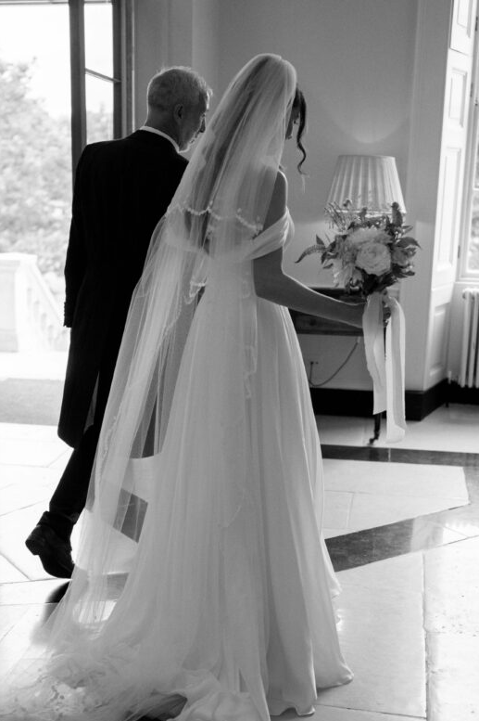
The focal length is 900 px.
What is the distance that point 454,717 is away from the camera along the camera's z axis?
8.13 feet

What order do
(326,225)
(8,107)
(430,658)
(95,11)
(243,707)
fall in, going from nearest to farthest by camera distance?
(243,707)
(430,658)
(95,11)
(326,225)
(8,107)

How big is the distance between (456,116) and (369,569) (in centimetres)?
365

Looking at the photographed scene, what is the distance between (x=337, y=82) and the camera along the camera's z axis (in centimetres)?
603

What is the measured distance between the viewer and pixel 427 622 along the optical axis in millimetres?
3078

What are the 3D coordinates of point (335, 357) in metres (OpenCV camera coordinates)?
(0.67, -0.02, 6.27)

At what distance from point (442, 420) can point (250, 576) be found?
391 centimetres

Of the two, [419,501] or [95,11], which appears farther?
[95,11]

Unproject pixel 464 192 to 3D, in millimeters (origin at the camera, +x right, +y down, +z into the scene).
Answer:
(1607, -1195, 6525)

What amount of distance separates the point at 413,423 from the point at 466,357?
0.77 meters

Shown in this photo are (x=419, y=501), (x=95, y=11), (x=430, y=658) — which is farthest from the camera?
(x=95, y=11)

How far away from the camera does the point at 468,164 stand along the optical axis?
6477 millimetres

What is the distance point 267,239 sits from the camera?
8.05 feet

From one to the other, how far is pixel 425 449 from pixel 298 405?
2924mm

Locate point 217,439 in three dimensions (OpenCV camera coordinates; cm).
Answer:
(-6, 22, 247)

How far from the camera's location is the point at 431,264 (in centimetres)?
595

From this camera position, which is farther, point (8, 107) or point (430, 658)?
point (8, 107)

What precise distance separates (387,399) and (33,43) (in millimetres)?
15196

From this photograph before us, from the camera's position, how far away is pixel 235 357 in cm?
249

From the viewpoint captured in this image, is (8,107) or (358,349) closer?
(358,349)

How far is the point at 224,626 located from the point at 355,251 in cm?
115

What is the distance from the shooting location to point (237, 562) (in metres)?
2.44

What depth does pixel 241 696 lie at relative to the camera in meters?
2.38
